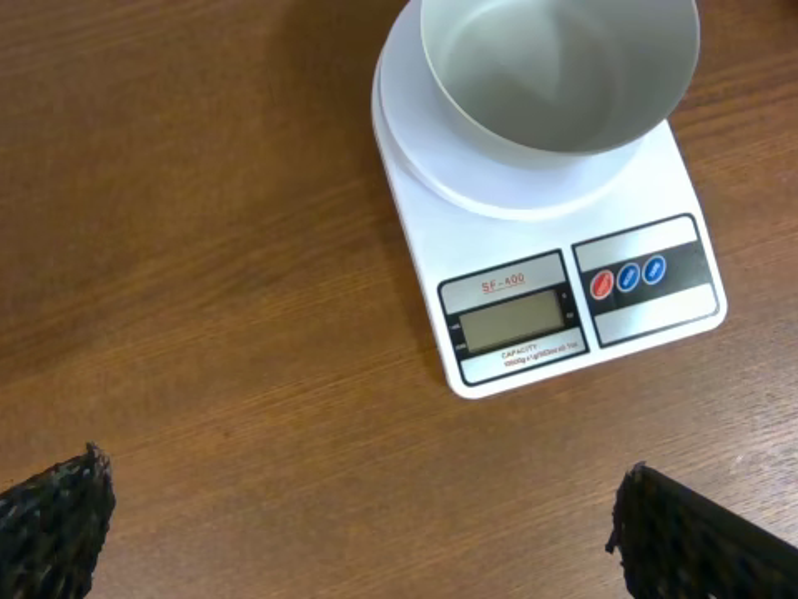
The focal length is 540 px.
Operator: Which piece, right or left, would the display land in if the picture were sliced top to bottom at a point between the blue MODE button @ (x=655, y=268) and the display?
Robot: Left.
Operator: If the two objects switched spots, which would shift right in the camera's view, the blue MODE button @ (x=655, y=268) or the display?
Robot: The display.
